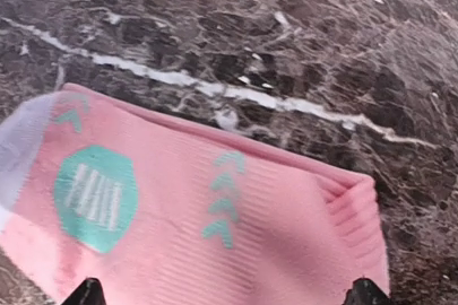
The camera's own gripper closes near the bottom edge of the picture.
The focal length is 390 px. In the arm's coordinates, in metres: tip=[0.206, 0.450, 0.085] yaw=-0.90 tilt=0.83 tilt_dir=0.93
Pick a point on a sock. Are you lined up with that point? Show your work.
Sock: pixel (226, 243)
Where the gripper would land, going straight down: (266, 271)
Error right in the image ~ -0.014 m
Error up in the image ~ 0.008 m
Image right, in the arm's axes = (cos(yaw), sin(yaw)) = (cos(-0.90), sin(-0.90)) = (0.622, -0.783)
Image up, in the arm's axes = (-sin(yaw), cos(yaw)) = (0.783, 0.622)
Move = error right * image right + error up * image up = -0.014 * (0.622, -0.783) + 0.008 * (0.783, 0.622) = (-0.002, 0.016) m
New position = tip + move = (0.206, 0.450) + (-0.002, 0.016) = (0.204, 0.466) m
Distance to move = sqrt((-0.002)**2 + 0.016**2) = 0.016 m
Lined up (within 0.02 m)? 0.016 < 0.02, so yes
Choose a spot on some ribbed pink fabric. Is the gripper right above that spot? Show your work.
Ribbed pink fabric: pixel (181, 289)
Where the gripper would land, going straight down: (266, 271)
Error right in the image ~ -0.031 m
Error up in the image ~ -0.009 m
Image right, in the arm's axes = (cos(yaw), sin(yaw)) = (cos(-0.90), sin(-0.90)) = (0.622, -0.783)
Image up, in the arm's axes = (-sin(yaw), cos(yaw)) = (0.783, 0.622)
Move = error right * image right + error up * image up = -0.031 * (0.622, -0.783) + (-0.009) * (0.783, 0.622) = (-0.026, 0.019) m
New position = tip + move = (0.206, 0.450) + (-0.026, 0.019) = (0.180, 0.469) m
Distance to move = sqrt((-0.026)**2 + 0.019**2) = 0.032 m
Lined up (within 0.02 m)? 0.032 >= 0.02, so no
